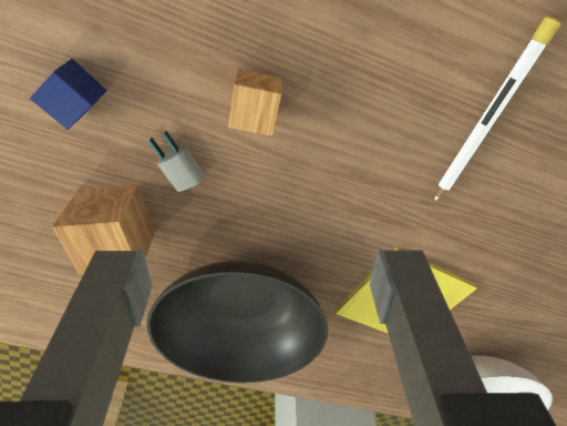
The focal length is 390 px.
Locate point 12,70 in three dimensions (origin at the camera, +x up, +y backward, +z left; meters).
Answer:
(0.096, -0.267, 0.184)

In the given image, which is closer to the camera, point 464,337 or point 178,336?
point 178,336

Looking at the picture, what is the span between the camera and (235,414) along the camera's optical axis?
2010 millimetres

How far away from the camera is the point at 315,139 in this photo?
30.1 cm

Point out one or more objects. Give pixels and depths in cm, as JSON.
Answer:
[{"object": "bowl", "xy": [237, 323], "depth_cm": 42.8}, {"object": "cube", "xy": [255, 102], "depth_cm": 25.2}, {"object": "plug", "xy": [178, 164], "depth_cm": 29.5}, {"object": "pencil", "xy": [500, 101], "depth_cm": 27.4}]

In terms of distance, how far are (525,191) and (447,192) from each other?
6.5cm

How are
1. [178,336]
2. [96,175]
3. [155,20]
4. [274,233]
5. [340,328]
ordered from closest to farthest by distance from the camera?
[155,20] < [96,175] < [274,233] < [178,336] < [340,328]

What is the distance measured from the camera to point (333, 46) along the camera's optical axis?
0.260 meters

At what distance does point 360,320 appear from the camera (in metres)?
0.424

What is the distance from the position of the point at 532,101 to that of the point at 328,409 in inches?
60.31

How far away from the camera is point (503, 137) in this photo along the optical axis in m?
0.302

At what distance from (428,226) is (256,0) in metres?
0.234

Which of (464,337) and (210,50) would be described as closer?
(210,50)

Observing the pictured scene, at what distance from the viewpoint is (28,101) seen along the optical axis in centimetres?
28.1

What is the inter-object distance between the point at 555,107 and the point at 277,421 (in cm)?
168.3

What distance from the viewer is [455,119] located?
29.2 centimetres

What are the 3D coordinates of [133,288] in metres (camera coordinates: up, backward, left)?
(-0.023, -0.122, 0.046)

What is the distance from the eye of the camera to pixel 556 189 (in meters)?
0.332
